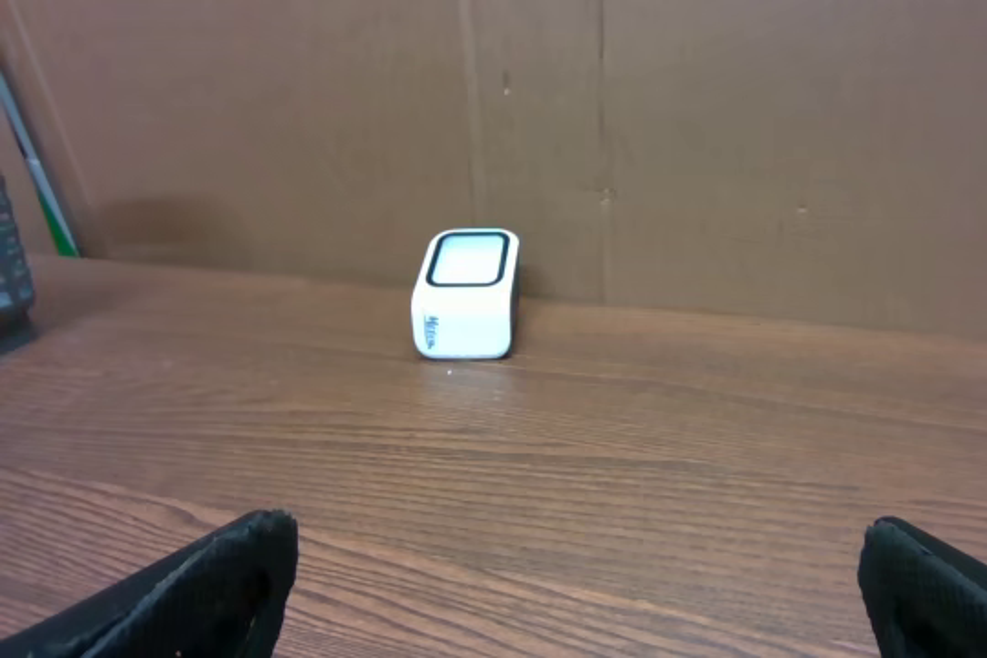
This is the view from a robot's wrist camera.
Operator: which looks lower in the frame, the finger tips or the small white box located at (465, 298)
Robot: the finger tips
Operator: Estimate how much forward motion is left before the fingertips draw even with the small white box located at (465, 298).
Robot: 0.417m
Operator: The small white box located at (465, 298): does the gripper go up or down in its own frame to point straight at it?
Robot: down
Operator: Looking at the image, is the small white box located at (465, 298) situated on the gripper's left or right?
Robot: left
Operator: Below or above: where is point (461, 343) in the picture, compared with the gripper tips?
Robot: above
